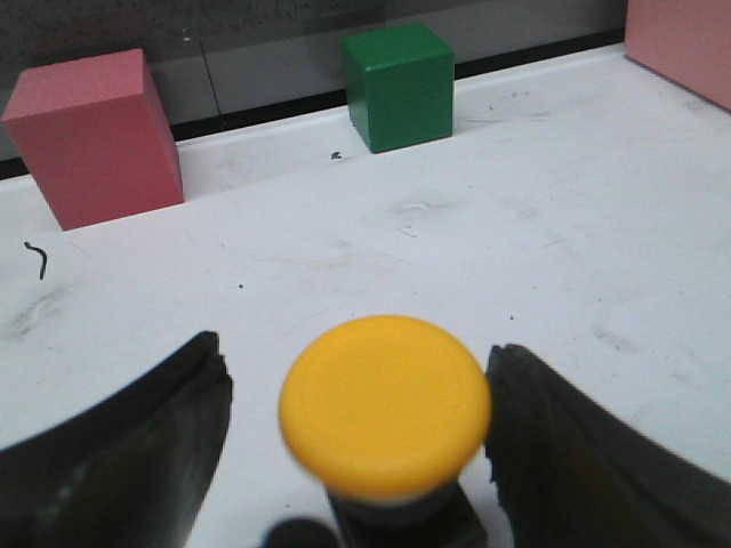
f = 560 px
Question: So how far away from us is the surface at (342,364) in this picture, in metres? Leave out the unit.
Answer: 0.103

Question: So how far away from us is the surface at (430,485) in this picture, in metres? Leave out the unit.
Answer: 0.086

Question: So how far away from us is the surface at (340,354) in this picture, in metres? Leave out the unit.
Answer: 0.105

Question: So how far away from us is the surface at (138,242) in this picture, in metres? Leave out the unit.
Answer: 0.264

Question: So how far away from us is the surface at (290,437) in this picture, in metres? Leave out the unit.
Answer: 0.096

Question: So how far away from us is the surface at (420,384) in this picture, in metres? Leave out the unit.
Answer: 0.098

